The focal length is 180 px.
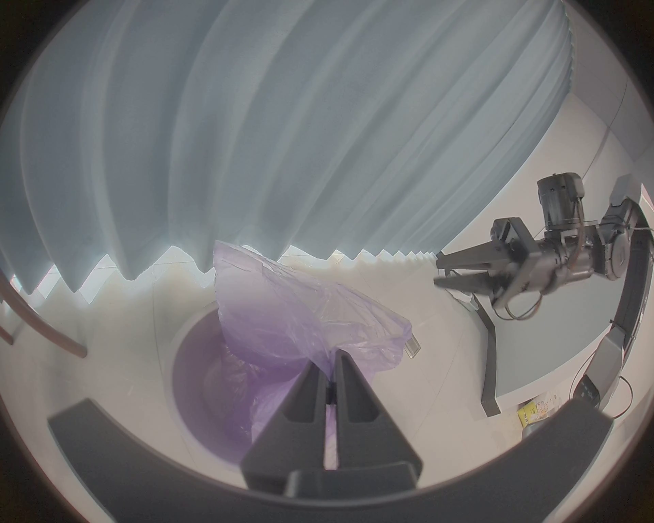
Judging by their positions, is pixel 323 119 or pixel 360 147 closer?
pixel 323 119

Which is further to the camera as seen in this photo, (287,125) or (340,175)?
(340,175)

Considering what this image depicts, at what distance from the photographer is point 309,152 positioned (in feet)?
1.153

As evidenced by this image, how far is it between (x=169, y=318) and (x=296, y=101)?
553 millimetres

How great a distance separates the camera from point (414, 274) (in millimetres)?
1156

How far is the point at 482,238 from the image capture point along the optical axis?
4.638 feet

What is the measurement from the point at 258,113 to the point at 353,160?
0.293 m

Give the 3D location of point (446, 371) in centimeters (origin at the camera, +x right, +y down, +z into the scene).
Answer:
(58.9, 53.9, 67.9)

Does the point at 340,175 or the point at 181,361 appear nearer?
the point at 181,361

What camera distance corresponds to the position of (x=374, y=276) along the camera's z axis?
2.892 feet

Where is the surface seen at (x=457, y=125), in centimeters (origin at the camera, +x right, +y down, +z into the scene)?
(43.5, -45.7, 40.9)

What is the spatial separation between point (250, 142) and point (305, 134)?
0.415 ft

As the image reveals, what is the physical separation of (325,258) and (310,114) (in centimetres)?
49.0

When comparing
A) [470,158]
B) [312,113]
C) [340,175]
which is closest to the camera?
[312,113]

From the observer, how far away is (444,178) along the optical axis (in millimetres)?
641

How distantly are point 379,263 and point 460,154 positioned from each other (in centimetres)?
68.4

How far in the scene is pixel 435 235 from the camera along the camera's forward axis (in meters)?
1.193

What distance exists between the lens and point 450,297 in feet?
4.186

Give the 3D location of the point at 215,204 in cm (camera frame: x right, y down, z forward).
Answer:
(-20.8, -10.8, 28.4)

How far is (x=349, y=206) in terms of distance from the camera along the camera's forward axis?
544 millimetres

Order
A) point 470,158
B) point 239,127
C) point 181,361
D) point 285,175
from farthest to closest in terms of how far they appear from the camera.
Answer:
point 470,158 > point 285,175 > point 239,127 > point 181,361

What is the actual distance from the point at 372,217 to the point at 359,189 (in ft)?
0.615

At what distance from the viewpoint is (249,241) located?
520 mm
